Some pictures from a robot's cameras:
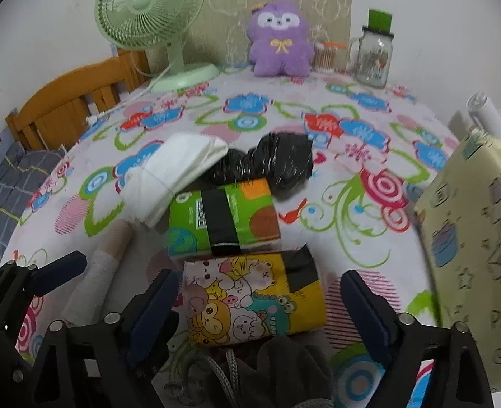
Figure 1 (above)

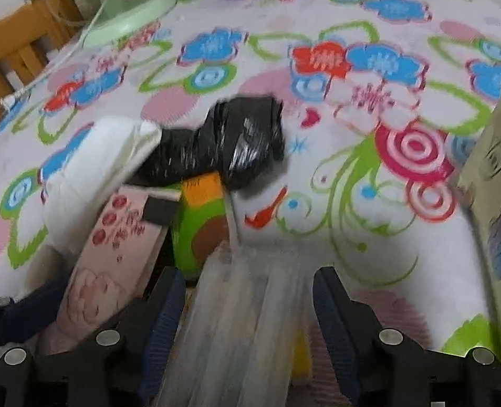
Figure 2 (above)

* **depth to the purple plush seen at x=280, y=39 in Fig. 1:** 14.1 inches.
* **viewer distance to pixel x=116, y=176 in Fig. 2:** 6.4 inches.
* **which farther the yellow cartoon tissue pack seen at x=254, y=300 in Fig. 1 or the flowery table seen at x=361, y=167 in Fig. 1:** The flowery table.
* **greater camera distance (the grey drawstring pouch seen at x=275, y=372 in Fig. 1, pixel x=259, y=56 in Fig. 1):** Pixel x=259, y=56 in Fig. 1.
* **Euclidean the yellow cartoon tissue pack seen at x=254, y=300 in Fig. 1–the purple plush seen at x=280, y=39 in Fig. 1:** 18.3 inches.
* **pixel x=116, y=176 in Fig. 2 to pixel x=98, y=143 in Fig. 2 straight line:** 1.2 inches.
